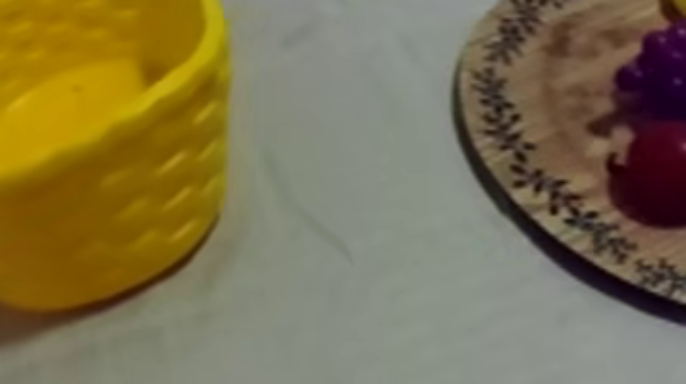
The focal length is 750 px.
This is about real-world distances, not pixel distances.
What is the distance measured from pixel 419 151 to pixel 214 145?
0.125 meters

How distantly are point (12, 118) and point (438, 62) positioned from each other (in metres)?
0.280

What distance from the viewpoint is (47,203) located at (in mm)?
287

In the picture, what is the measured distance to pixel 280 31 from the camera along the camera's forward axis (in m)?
0.505

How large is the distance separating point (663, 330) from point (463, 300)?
0.094m

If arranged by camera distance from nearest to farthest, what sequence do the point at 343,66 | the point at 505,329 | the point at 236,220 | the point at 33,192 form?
the point at 33,192 → the point at 505,329 → the point at 236,220 → the point at 343,66

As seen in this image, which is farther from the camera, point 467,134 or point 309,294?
point 467,134

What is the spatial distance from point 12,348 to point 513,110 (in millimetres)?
297

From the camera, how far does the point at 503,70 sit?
43.5 centimetres

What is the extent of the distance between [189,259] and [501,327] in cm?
15.9

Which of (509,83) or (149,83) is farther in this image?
(149,83)

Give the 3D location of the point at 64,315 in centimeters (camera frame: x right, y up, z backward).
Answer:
(-14.2, -6.0, -35.8)

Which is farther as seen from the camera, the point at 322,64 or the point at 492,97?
the point at 322,64

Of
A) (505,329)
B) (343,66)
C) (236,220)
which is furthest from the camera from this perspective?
(343,66)

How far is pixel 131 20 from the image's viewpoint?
1.541ft

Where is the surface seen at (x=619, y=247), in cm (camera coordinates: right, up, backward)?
(13.0, -2.5, -33.5)

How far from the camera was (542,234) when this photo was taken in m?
0.357

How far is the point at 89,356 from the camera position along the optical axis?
1.113ft

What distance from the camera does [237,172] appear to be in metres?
0.415

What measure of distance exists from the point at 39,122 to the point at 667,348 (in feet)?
1.286

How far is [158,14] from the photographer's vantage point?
1.490 ft

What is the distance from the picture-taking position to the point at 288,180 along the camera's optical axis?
40.5 centimetres

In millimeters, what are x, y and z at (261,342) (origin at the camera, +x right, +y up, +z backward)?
(-38, -68, -336)
